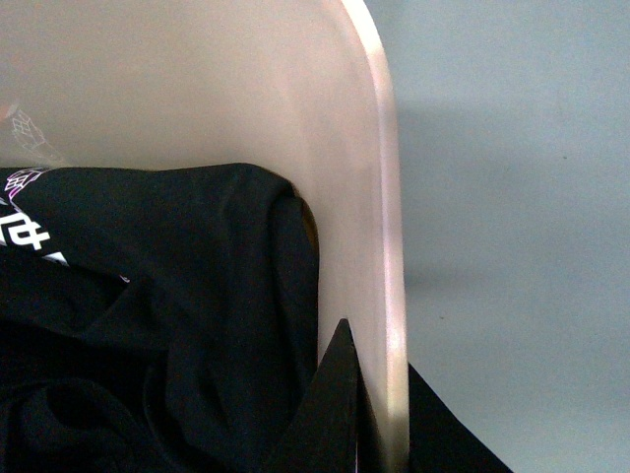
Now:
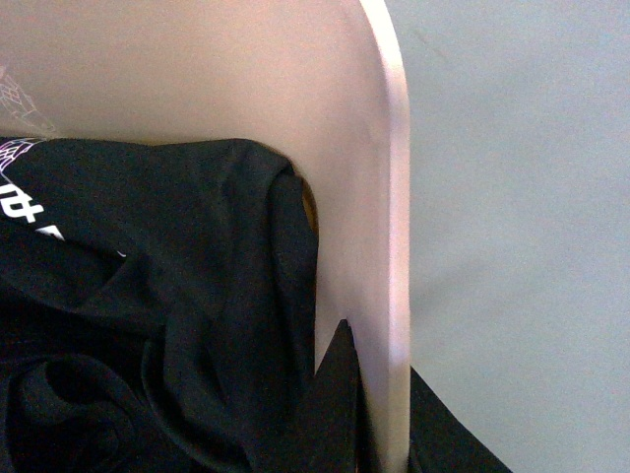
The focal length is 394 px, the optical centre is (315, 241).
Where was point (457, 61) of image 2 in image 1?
[457, 29]
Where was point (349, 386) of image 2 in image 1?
on the gripper
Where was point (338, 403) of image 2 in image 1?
on the gripper
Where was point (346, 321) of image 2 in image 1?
on the gripper
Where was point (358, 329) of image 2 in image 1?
on the gripper
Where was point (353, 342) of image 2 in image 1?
on the gripper
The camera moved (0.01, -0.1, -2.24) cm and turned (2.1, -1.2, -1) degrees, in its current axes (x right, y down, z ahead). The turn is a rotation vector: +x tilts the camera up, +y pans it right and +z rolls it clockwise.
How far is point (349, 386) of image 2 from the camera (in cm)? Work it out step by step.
In image 1: it moves with the camera, so can't triangulate
Depth by eye ~ 7.2 cm
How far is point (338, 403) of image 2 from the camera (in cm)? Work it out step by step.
In image 1: it moves with the camera, so can't triangulate
Depth by eye ~ 6.8 cm
